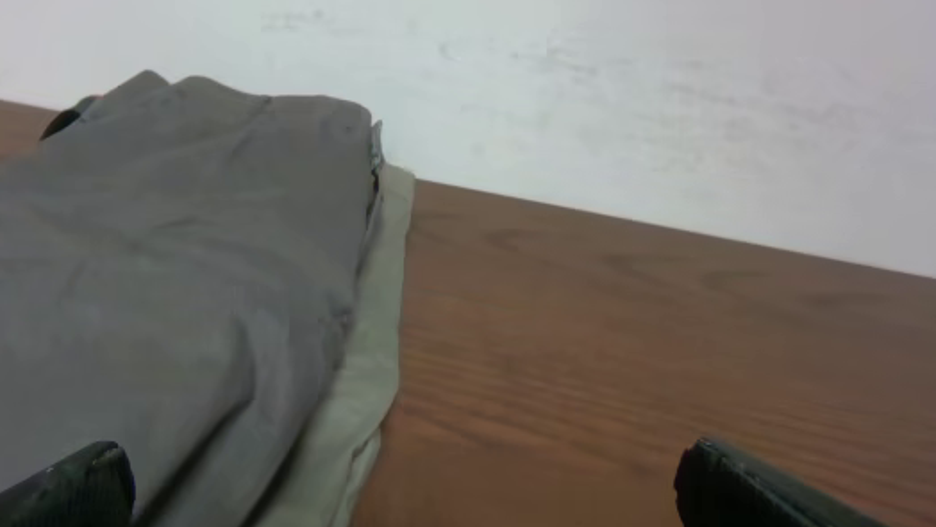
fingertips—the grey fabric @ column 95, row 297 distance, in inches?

8.2 in in a straight line.

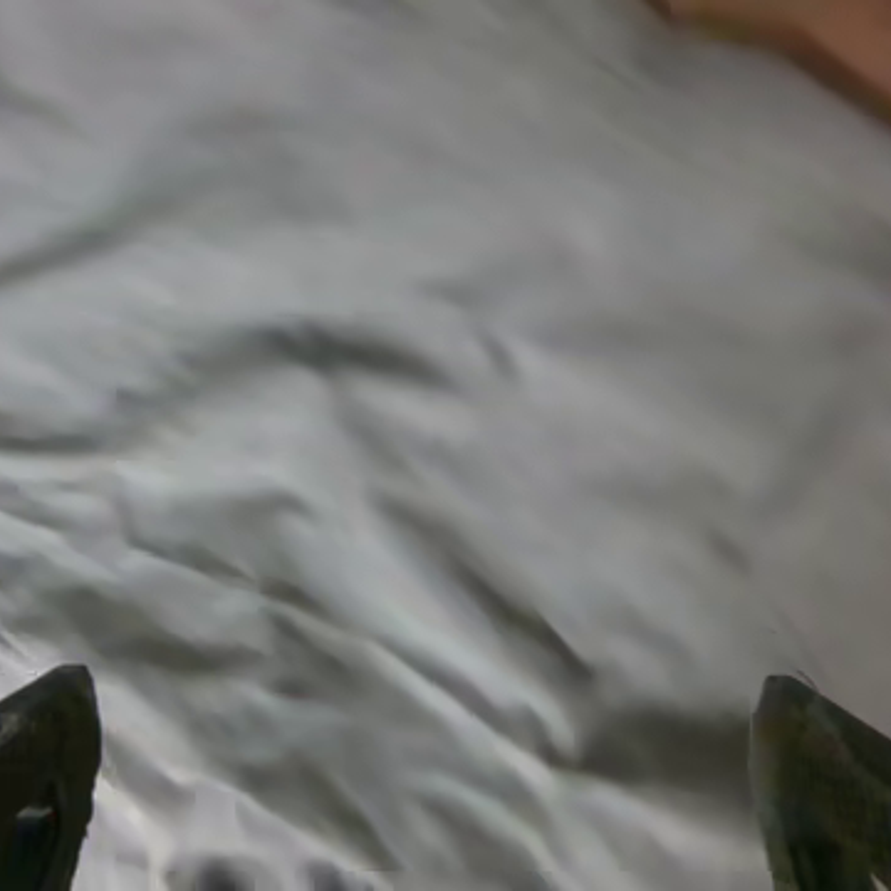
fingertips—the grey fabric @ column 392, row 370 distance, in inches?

7.3 in in a straight line.

